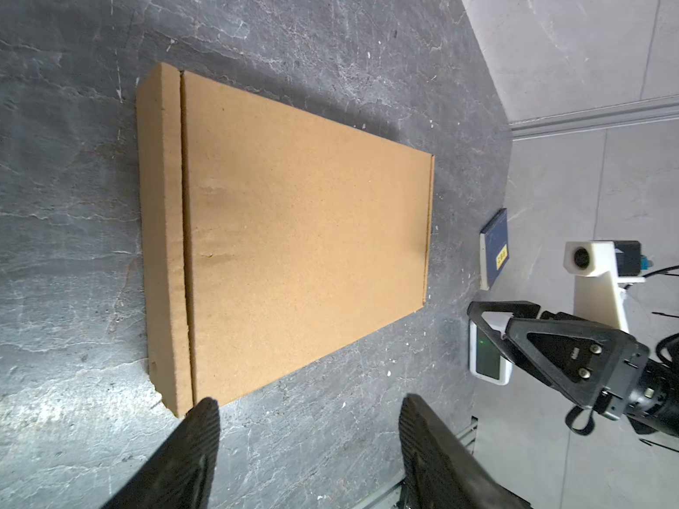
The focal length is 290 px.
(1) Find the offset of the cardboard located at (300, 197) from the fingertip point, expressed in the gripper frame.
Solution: Move the gripper 4 mm left, 30 mm up and 123 mm forward.
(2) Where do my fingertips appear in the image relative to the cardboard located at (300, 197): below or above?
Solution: The fingertips appear below the cardboard located at (300, 197) in the image.
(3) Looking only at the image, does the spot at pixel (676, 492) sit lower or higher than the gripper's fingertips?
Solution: In the image, the spot at pixel (676, 492) appears lower than the gripper's fingertips.
